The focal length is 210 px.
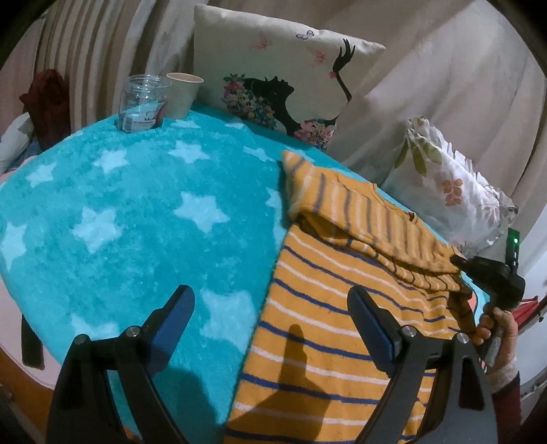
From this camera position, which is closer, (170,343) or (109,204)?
(170,343)

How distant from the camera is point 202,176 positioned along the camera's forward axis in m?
0.240

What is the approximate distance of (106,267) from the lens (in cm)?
12.6

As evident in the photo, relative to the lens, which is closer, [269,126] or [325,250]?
[325,250]

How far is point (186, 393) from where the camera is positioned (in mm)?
93

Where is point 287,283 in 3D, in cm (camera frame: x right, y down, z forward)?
(1.4, 4.7, 17.5)

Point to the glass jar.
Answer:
(145, 102)

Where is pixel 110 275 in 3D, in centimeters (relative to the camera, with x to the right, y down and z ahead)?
(-12.3, 3.6, 12.4)

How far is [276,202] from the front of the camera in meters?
0.257

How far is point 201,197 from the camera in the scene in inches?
8.49

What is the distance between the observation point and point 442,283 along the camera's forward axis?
9.55 inches

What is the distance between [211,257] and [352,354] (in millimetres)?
147

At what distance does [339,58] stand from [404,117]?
0.219 m

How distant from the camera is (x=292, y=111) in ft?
1.178

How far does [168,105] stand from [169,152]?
0.138m

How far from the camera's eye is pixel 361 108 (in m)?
0.386

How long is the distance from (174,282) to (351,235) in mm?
187
